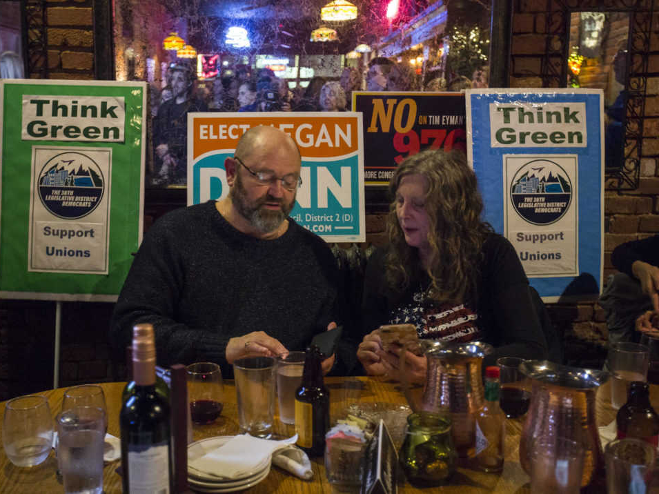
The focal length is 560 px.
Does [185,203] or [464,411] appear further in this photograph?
[185,203]

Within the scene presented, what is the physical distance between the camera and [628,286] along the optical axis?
2461mm

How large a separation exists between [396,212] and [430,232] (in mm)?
178

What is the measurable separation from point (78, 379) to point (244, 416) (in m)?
2.22

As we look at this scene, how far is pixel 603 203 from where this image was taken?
2.79m

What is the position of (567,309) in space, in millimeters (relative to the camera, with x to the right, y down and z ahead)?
(1333, 350, 3135)

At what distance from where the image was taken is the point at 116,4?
281 cm

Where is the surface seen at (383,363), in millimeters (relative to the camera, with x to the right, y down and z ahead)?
(142, 308, 1476)

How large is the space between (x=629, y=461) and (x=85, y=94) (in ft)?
8.55

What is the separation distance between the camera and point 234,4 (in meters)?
2.83

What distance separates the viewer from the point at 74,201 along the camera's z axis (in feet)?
8.56

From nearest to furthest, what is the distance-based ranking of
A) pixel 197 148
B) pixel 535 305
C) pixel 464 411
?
pixel 464 411 < pixel 535 305 < pixel 197 148

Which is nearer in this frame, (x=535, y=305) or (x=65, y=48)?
(x=535, y=305)

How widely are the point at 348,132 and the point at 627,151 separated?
156cm

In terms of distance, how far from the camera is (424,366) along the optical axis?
1.46 meters

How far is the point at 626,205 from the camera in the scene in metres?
3.09

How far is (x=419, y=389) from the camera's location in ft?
4.82

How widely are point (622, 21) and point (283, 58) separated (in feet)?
5.85

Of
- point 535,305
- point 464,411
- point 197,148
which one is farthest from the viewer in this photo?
point 197,148

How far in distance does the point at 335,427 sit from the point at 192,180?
73.3 inches

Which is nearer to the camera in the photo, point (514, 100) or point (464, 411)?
point (464, 411)

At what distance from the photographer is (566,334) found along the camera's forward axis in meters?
3.15

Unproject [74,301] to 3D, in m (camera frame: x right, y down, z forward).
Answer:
(-1.25, 0.27, 2.72)
